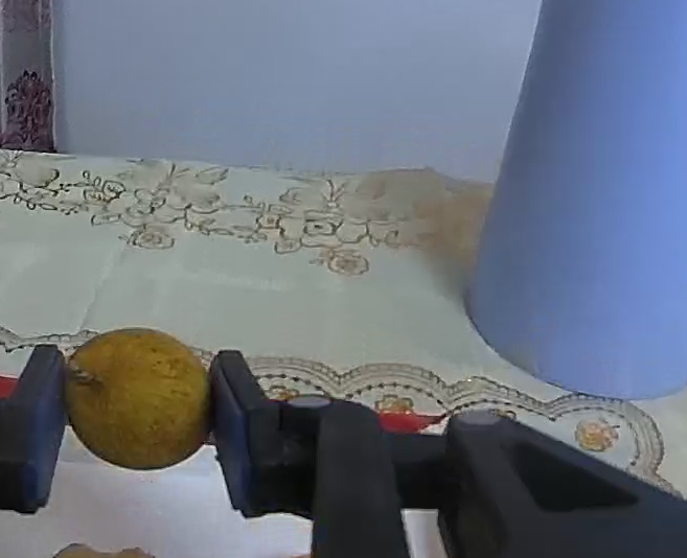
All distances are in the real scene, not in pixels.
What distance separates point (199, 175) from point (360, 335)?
0.741 feet

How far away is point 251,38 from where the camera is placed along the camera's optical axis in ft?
3.751

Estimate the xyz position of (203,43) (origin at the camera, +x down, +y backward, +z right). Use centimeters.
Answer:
(-36.8, -116.6, -21.3)

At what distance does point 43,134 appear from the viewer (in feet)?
4.305

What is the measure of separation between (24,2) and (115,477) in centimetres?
115.4

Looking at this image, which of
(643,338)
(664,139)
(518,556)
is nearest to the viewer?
(518,556)

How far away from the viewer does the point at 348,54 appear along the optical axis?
43.97 inches

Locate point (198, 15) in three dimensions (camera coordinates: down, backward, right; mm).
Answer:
(-411, -1150, -218)

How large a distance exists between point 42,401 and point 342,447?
1.68 inches

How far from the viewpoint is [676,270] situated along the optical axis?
0.359 m

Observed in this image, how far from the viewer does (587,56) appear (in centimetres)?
34.2

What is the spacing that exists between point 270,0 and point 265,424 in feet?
3.602

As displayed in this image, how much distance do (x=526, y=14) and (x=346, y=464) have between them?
1.052m

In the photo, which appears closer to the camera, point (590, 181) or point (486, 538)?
point (486, 538)

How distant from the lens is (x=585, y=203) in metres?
0.362

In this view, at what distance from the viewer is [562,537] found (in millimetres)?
70

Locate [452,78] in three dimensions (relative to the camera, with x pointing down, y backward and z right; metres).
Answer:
(-0.281, -1.099, 0.164)

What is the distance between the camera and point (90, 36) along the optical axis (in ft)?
4.014

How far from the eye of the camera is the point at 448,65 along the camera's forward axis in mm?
1091

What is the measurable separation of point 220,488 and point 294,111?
949mm

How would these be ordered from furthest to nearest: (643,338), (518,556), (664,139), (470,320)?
(470,320)
(643,338)
(664,139)
(518,556)

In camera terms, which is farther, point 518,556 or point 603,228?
point 603,228
